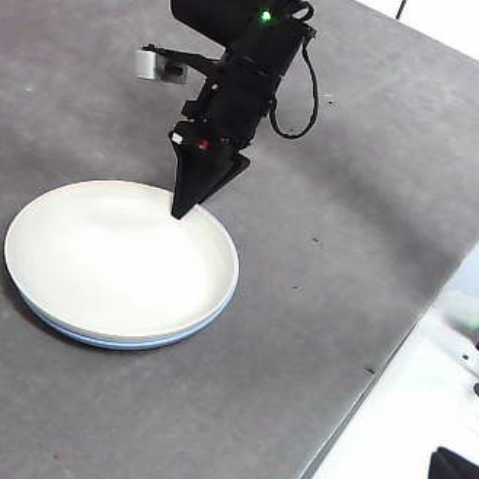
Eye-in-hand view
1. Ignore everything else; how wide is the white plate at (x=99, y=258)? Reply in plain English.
205 millimeters, roughly.
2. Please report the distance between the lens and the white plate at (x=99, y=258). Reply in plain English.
The white plate at (x=99, y=258) sits about 605 millimeters away.
